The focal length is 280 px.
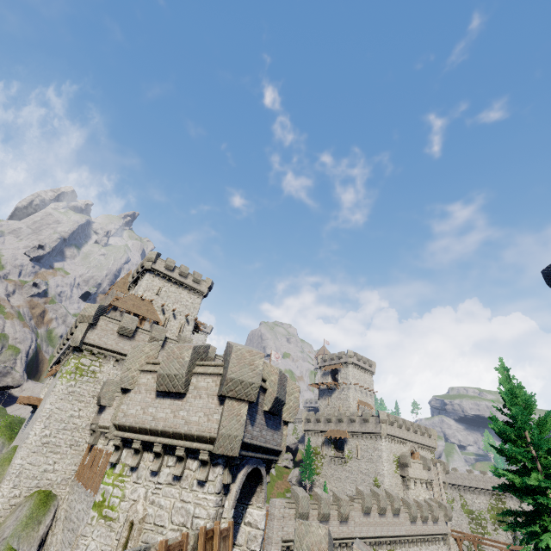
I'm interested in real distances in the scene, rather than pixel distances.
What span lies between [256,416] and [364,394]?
2579 inches

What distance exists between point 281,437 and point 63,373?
67.1 feet

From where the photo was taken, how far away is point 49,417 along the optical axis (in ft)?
70.0

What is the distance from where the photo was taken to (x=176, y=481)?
9570 mm

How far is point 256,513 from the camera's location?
11539mm

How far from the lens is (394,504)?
32906 mm

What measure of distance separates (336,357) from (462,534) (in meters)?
37.2

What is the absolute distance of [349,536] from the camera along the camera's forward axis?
90.7ft

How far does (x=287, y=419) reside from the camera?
13930 millimetres

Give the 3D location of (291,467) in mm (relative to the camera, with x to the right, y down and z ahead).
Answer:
(3790, 45791, 65562)

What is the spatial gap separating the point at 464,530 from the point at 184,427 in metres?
86.0

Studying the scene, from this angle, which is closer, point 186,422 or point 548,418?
point 186,422

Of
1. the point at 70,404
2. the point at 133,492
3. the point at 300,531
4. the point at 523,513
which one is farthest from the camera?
the point at 70,404

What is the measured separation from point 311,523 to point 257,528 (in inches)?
86.2

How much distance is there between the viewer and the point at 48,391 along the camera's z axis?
25359 millimetres

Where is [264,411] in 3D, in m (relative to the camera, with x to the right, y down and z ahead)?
(-0.46, 5.81, 11.81)

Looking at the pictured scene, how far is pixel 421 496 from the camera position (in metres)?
46.6

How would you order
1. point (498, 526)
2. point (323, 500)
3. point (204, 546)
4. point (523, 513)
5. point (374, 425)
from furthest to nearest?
1. point (498, 526)
2. point (374, 425)
3. point (323, 500)
4. point (523, 513)
5. point (204, 546)

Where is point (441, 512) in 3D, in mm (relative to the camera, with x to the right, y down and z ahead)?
(23687, 33899, 39375)

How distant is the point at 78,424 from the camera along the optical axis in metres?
22.3

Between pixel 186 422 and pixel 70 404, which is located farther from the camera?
pixel 70 404

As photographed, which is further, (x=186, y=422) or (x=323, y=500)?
(x=323, y=500)

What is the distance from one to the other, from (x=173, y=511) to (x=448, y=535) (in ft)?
163
